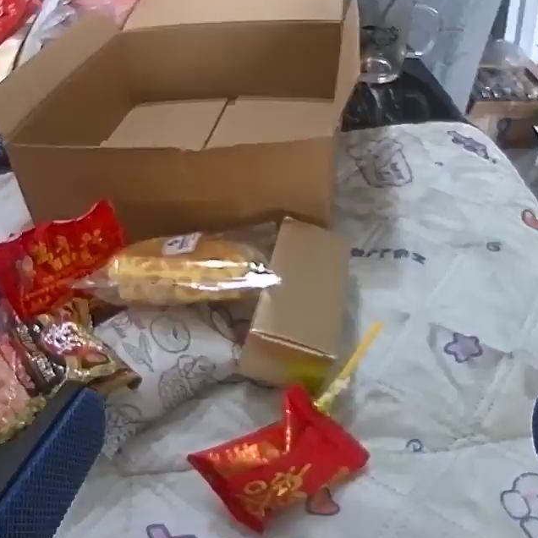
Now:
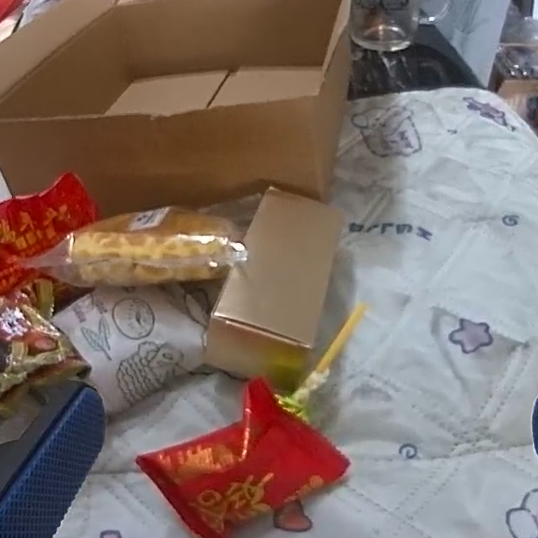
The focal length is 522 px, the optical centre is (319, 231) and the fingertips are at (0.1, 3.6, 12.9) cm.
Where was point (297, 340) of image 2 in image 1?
[323, 352]
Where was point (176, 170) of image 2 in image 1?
[195, 198]
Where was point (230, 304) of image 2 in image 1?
[264, 322]
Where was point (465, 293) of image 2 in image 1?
[456, 310]
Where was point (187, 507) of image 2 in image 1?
[233, 499]
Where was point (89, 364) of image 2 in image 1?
[139, 375]
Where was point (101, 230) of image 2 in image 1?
[138, 254]
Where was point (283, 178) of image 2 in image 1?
[296, 208]
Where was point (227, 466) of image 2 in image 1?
[273, 459]
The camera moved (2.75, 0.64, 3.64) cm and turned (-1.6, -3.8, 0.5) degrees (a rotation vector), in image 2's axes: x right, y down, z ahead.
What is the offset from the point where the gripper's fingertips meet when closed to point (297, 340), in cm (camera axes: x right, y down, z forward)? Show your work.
In image 1: (323, 352)
Lens distortion: small
Without the rotation = (323, 352) rotated by (1.6, 3.8, -0.5) degrees = (359, 337)
Shift in x = 359 - 297 = 62 px
Pixels from centre = 359 - 319 = 40 px
Depth = (focal length * move right - pixels from centre * move ahead) / shift = (522 * 2.75 - 40 * 3.64) / 62 = (1435.5 - 145.6) / 62 = 1289.9 / 62 = 20.8 cm
Right of the camera = (x - centre x) * depth / focal length = (297 - 319) * 20.8 / 522 = -0.9 cm
Down from the camera = (y - centre y) * depth / focal length = (340 - 231) * 20.8 / 522 = 4.3 cm
From the fingertips = (right, down, depth) - fingertips = (-0.9, 4.3, 20.8) - (0.1, 3.6, 12.9) = (-1.0, 0.7, 7.9) cm
Between the fingers? no
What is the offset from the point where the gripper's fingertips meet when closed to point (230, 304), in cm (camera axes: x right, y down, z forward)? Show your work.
In image 1: (264, 322)
Lens distortion: small
Without the rotation = (264, 322) rotated by (1.6, 3.8, -0.5) degrees = (300, 307)
Shift in x = 300 - 230 = 70 px
Pixels from centre = 300 - 319 = -19 px
Depth = (focal length * move right - pixels from centre * move ahead) / shift = (522 * 2.75 - (-19) * 3.64) / 70 = (1435.5 - (-69.16)) / 70 = 1504.66 / 70 = 21.5 cm
Right of the camera = (x - centre x) * depth / focal length = (230 - 319) * 21.5 / 522 = -3.7 cm
Down from the camera = (y - centre y) * depth / focal length = (304 - 231) * 21.5 / 522 = 3.0 cm
From the fingertips = (right, down, depth) - fingertips = (-3.7, 3.0, 21.5) - (0.1, 3.6, 12.9) = (-3.8, -0.6, 8.6) cm
Between the fingers? no
